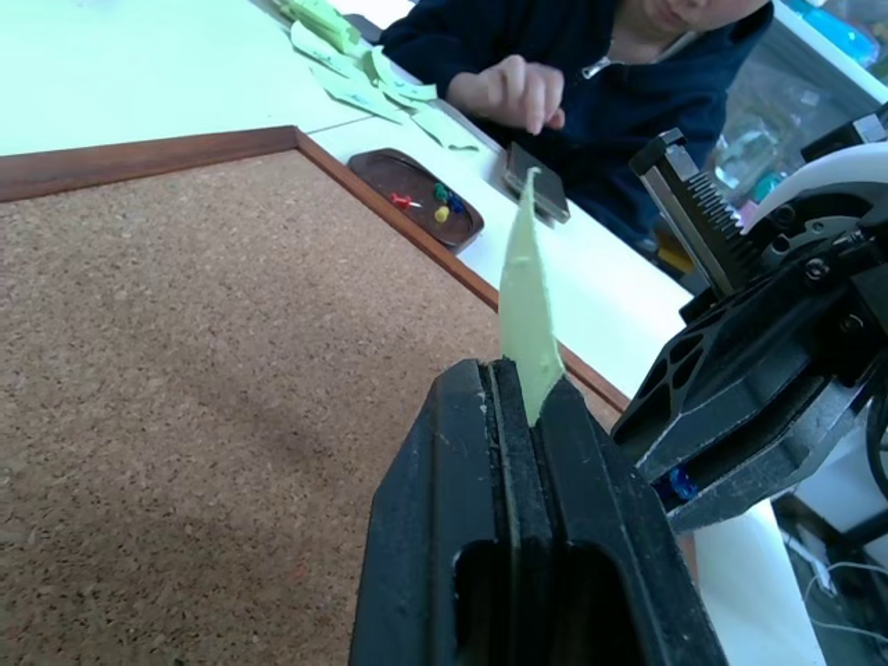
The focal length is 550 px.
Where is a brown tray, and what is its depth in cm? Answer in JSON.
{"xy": [382, 172], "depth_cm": 37.2}
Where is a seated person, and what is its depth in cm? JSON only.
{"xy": [611, 71], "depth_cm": 68.3}
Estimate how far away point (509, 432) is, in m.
0.07
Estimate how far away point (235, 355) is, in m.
0.18
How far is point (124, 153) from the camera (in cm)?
21.8
